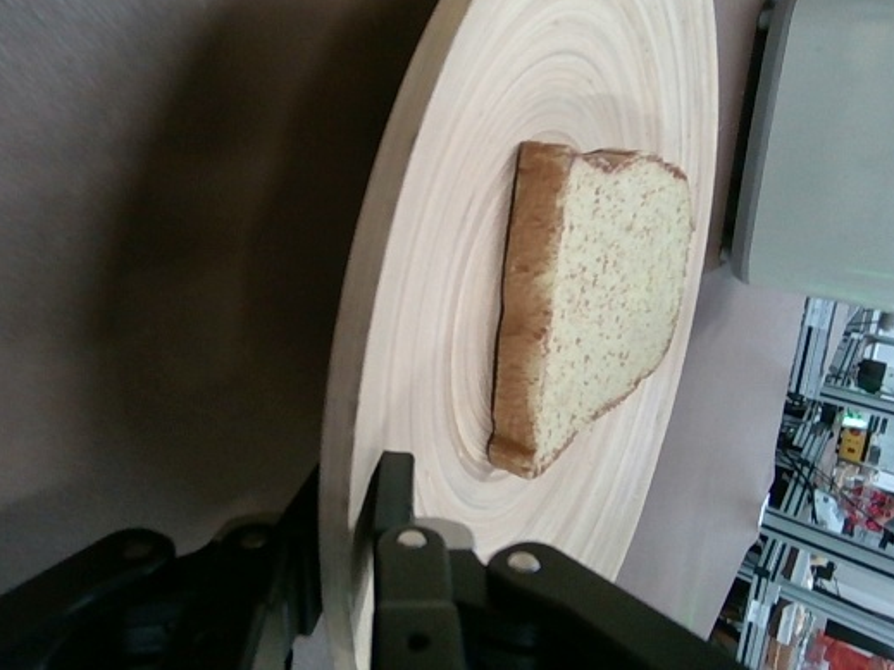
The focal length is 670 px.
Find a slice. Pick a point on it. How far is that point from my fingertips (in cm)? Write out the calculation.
Where the fingertips would meet: pixel (359, 516), depth ≈ 16.4 cm
Slice: pixel (600, 229), depth ≈ 23.9 cm
Ahead = object depth − fingertip depth = 23.9 − 16.4 = 7.5 cm
Right of the fingertips ≈ 8.1 cm
Down from the fingertips ≈ -7.4 cm
Total distance = √(ahead² + right² + down²) = √(7.5² + 8.1² + (-7.4)²) = 13.3 cm
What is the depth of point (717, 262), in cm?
55.7
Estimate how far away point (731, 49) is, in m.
0.469
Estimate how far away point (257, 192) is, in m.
0.162
